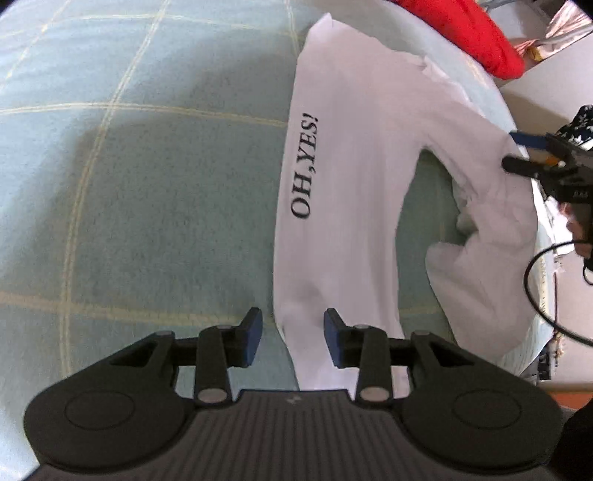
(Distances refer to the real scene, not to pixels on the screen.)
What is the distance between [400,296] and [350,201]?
0.278ft

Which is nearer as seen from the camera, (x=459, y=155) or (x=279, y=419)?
(x=279, y=419)

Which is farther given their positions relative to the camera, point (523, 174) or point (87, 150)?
point (523, 174)

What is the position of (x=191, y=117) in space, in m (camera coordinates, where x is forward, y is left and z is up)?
(0.164, 0.074, 0.092)

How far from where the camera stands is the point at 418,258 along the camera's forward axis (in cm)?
22.5

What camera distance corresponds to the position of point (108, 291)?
12.2 centimetres

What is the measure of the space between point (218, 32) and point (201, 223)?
19.6 centimetres

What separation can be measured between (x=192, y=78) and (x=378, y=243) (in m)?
0.194

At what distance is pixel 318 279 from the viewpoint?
17.9 cm

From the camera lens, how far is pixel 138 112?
148mm

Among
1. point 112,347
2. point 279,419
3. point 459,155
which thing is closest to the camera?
point 279,419

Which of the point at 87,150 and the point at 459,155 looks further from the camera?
the point at 459,155

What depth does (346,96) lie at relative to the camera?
23.4 cm

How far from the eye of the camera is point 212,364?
73 mm

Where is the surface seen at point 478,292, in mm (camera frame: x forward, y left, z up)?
(186, -144, -34)

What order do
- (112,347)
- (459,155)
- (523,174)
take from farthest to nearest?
(459,155), (523,174), (112,347)

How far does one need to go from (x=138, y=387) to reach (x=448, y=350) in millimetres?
95

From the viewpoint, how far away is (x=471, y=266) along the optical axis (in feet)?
0.623

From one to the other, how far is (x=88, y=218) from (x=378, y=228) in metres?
0.202

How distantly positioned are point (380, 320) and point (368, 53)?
0.958 feet

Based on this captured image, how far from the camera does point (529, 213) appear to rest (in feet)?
0.583

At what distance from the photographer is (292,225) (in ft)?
0.588

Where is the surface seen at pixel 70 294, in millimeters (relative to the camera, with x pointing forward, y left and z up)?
(111, 125, -24)
